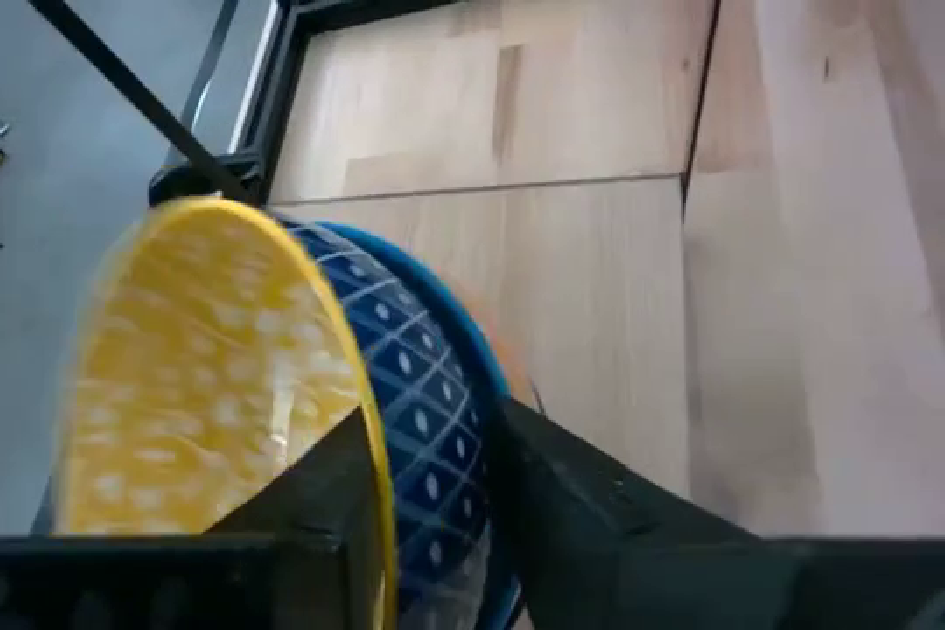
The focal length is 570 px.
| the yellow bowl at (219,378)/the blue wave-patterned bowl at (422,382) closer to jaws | the blue wave-patterned bowl |
